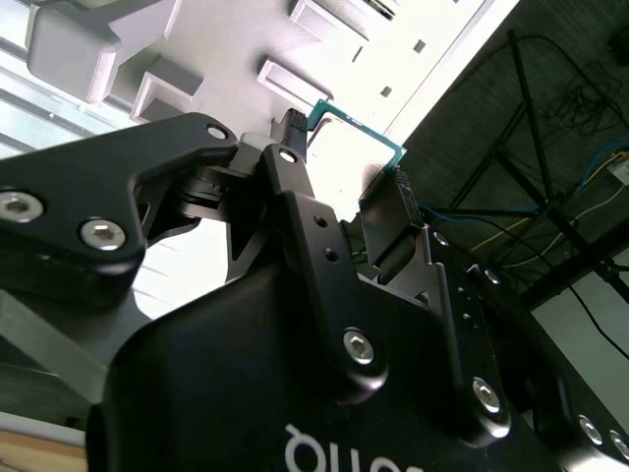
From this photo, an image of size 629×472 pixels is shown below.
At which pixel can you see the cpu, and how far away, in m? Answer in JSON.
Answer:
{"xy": [356, 147], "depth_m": 0.147}

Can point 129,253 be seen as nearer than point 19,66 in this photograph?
Yes

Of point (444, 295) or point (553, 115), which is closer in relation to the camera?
point (444, 295)

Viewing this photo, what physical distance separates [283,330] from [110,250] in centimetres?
3.3

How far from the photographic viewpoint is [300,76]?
29.0cm

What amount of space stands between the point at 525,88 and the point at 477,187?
0.36 metres

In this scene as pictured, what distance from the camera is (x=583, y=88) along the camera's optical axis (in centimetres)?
115.4

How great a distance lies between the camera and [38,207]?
0.206ft

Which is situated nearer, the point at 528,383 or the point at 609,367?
the point at 528,383

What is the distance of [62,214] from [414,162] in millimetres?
1289

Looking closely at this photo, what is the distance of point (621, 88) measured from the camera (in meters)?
1.16

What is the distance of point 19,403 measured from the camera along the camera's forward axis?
2.08m

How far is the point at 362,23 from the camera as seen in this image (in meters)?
0.27

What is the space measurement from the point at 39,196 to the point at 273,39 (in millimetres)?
252

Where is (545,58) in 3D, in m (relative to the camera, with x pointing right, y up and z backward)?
(0.668, 0.503, -1.101)

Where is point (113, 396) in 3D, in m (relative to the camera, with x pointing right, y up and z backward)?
(-0.028, -0.023, -0.054)

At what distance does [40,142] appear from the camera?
325mm

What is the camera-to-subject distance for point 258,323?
2.79 inches
